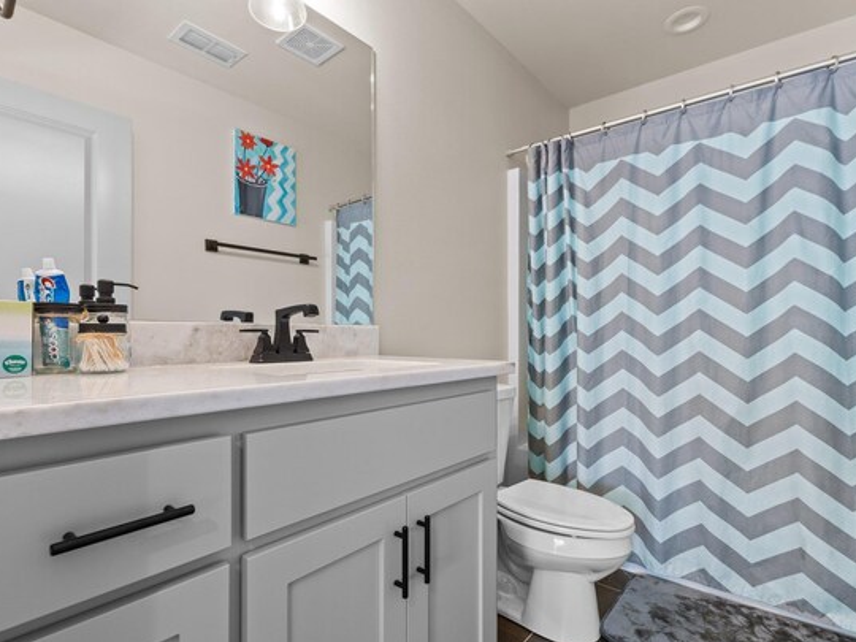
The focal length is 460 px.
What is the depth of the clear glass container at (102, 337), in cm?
87.5
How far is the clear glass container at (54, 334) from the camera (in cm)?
87.5
